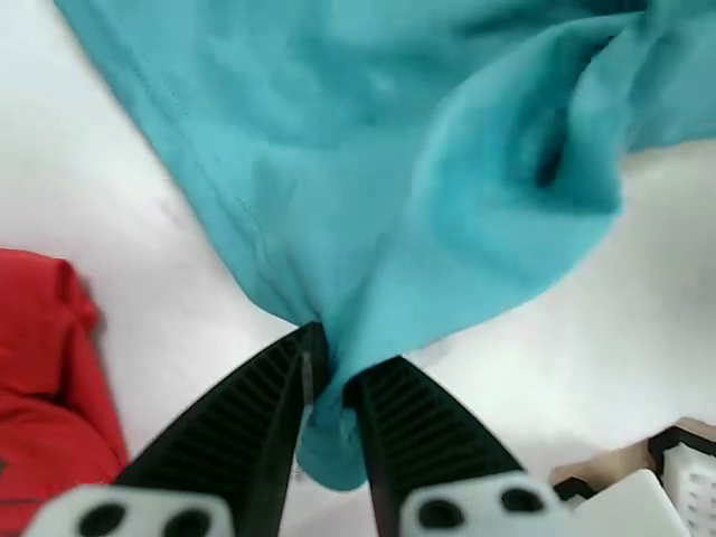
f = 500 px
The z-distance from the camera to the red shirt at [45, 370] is 24 centimeters.
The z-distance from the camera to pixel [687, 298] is 22 centimeters.
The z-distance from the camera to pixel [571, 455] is 25 centimeters.
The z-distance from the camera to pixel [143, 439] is 28 centimeters.
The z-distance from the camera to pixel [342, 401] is 13 centimeters.
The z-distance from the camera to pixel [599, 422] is 24 centimeters.
